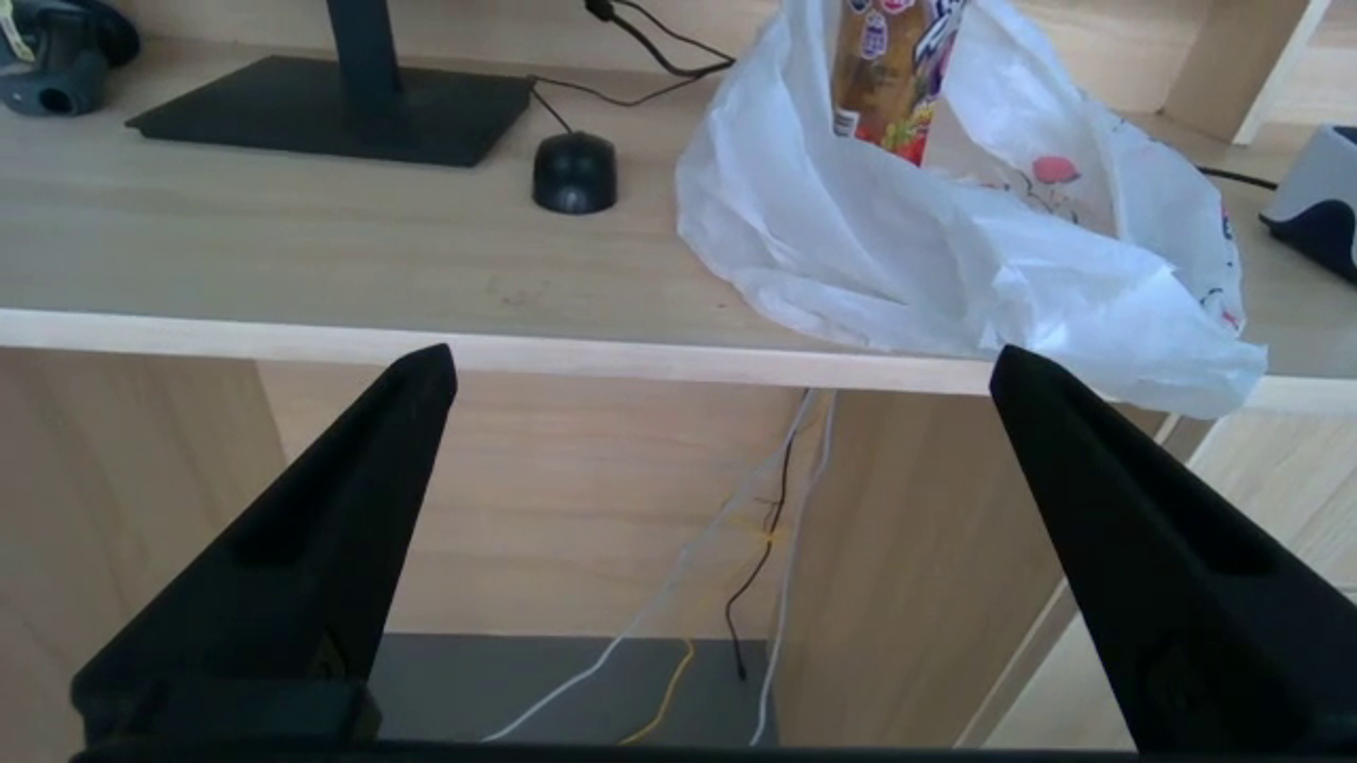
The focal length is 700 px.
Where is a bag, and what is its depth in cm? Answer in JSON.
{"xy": [997, 244], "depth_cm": 22.3}
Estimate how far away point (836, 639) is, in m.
0.850
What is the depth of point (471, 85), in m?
0.555
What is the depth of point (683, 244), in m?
0.385
